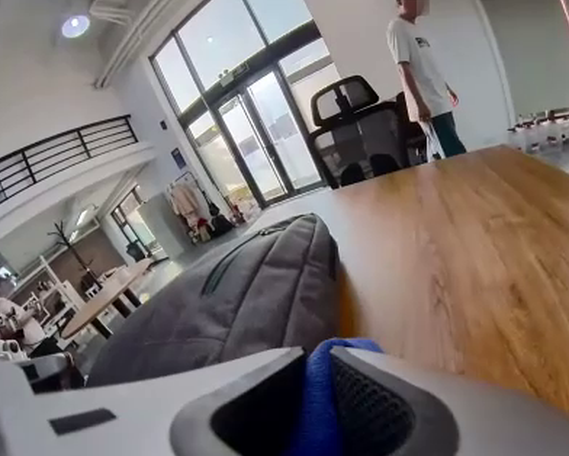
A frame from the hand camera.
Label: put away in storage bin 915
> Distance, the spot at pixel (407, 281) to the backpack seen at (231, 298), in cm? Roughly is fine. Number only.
24
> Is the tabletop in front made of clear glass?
No, it looks like wood.
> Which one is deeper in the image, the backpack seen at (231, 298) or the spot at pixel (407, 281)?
spot at pixel (407, 281)
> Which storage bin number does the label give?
Bin 915
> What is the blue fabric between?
The two gripper jaws.
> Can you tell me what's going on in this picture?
A gripper holds a piece of blue fabric at a wooden table with a dark bag on it, in a bright, high-ceilinged room where a person in a white T-shirt stands near an office chair.
